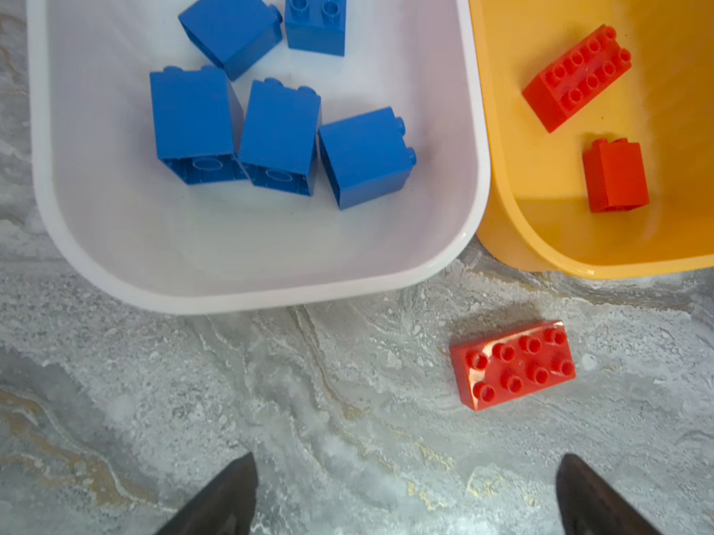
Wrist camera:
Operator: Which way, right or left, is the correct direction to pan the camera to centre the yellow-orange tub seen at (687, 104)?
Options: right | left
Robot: right
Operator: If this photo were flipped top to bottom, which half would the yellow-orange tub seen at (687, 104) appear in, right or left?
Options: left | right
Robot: right
